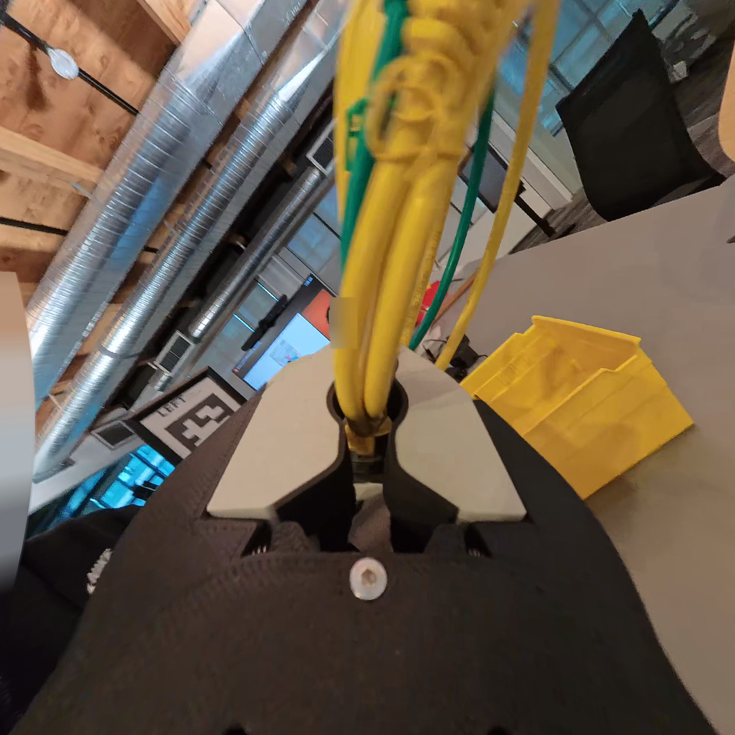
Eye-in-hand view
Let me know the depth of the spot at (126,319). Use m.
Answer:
That's 3.268 m.
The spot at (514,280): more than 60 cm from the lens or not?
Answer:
Yep.
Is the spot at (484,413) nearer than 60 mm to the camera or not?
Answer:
Nope.
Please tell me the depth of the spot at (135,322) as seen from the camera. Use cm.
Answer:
331.8 cm, roughly.
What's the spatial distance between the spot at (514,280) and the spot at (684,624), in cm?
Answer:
It comes to 108.2 cm.
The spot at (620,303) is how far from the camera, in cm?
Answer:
Depth: 49.4 cm.
